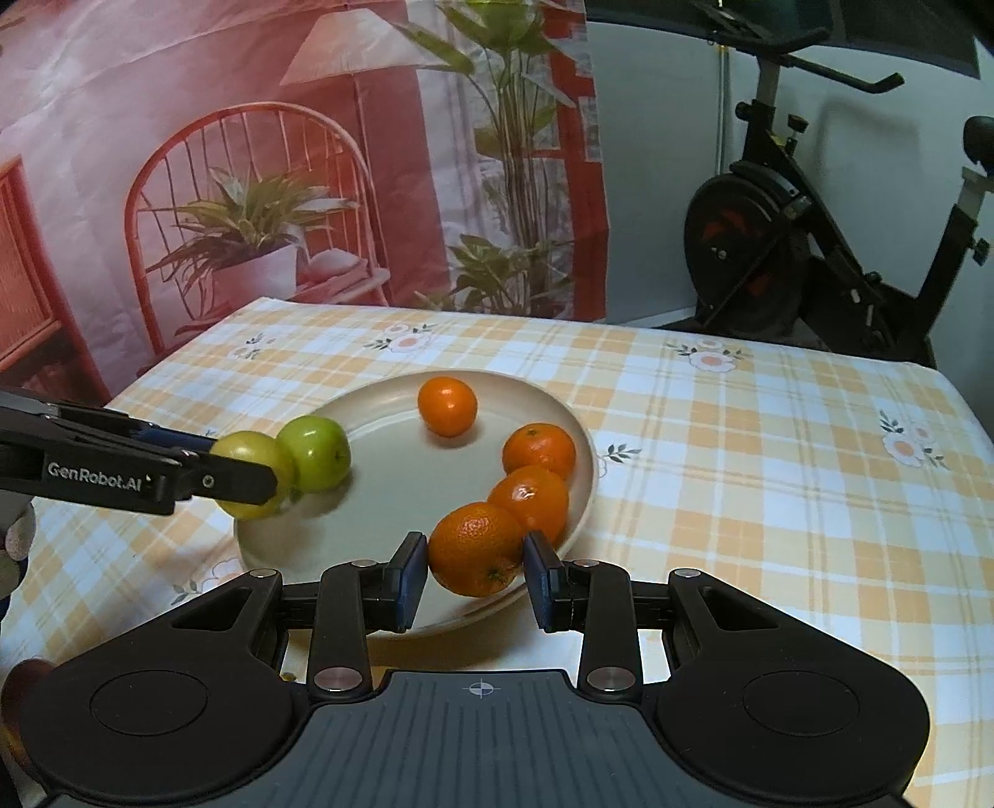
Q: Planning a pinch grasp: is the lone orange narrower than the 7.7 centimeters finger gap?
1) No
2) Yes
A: 2
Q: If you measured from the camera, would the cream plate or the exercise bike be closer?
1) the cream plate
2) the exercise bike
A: 1
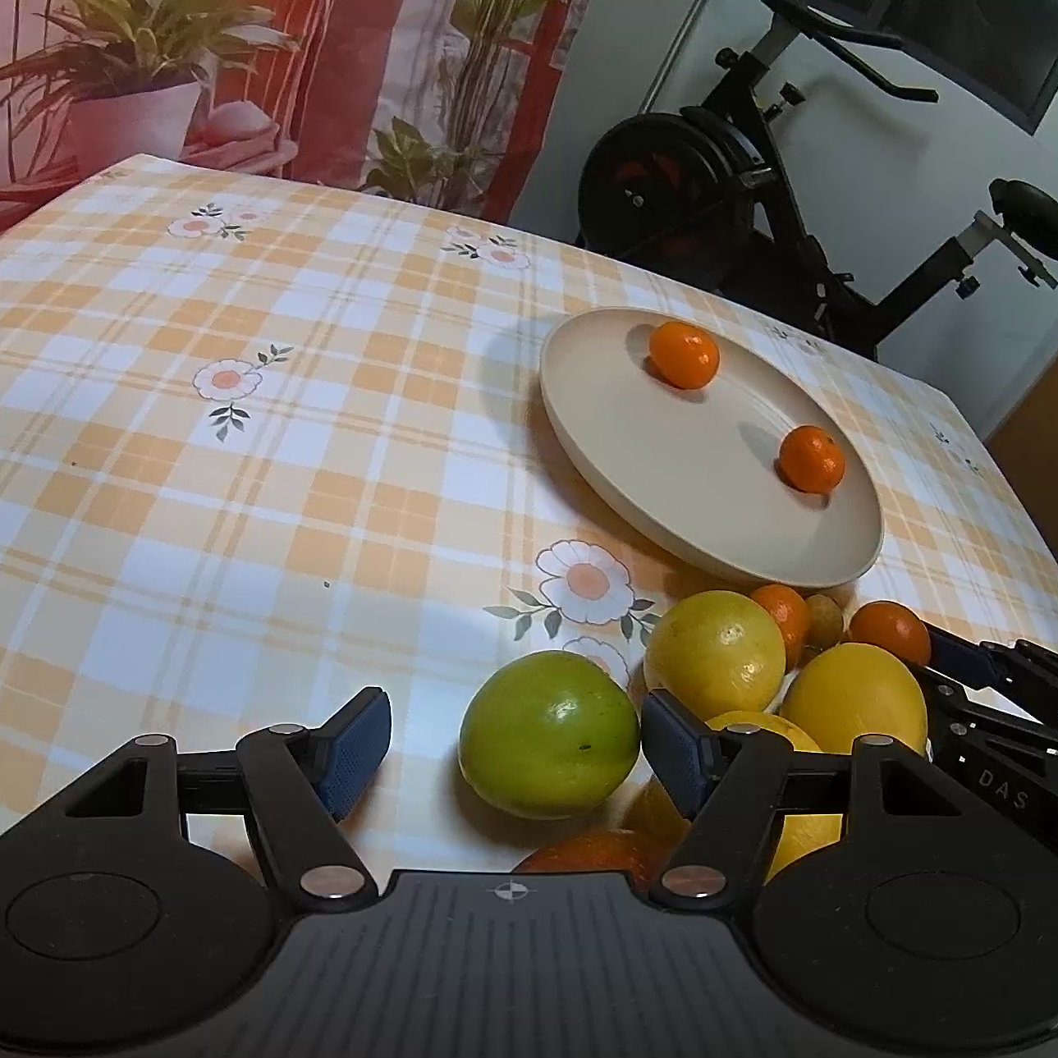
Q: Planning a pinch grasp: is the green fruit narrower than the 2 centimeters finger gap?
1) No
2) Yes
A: 1
